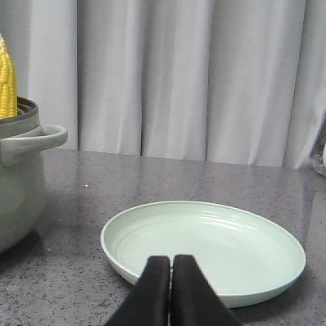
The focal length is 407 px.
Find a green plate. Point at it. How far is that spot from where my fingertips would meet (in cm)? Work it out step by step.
Where the fingertips would meet: at (173, 285), depth: about 12.0 cm
Green plate: at (255, 254), depth: about 42.7 cm
Ahead = object depth - fingertip depth = 42.7 - 12.0 = 30.7 cm
Right of the fingertips: about 8.6 cm
Down from the fingertips: about 4.3 cm
Straight-line distance = sqrt(ahead^2 + right^2 + down^2) = sqrt(30.7^2 + 8.6^2 + 4.3^2) = 32.2 cm
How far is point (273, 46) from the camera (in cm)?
73.9
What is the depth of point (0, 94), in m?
0.41
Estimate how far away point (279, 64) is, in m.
0.75
